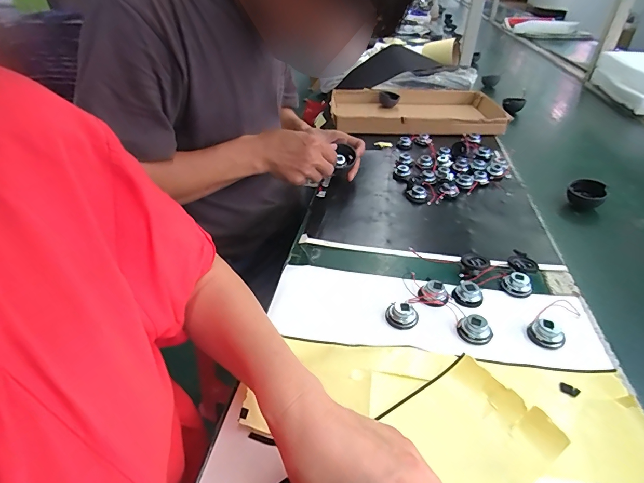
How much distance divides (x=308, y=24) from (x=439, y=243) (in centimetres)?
38.5

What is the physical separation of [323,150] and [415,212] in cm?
19.0

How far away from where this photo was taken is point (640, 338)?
16.85 inches

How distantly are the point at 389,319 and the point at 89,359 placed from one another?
1.020 feet

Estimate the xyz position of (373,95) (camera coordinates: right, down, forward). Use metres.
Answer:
(0.154, -0.439, 1.106)

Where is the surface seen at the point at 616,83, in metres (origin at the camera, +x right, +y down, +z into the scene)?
(0.930, -0.500, 1.164)

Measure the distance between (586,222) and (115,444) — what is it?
2.332 feet

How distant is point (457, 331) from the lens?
415 mm

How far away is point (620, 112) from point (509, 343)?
113.7 centimetres

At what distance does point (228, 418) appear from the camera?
0.333 metres

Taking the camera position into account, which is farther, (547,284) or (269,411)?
(547,284)

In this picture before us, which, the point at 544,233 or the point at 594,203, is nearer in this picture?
the point at 544,233

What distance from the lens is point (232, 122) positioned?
61.0 centimetres

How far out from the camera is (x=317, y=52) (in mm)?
585

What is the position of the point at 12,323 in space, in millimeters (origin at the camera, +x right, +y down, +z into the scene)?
(-134, 36, 160)

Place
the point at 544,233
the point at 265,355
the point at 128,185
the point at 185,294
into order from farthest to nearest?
the point at 544,233
the point at 185,294
the point at 265,355
the point at 128,185

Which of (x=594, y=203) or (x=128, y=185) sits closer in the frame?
(x=128, y=185)

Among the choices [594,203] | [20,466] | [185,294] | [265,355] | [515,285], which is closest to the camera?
[20,466]

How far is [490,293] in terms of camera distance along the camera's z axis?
0.468m

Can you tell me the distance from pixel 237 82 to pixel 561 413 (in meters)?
0.598

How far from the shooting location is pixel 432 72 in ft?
4.000

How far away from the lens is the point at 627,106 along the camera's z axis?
3.666 feet

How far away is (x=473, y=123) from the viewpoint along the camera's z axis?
87.2 cm
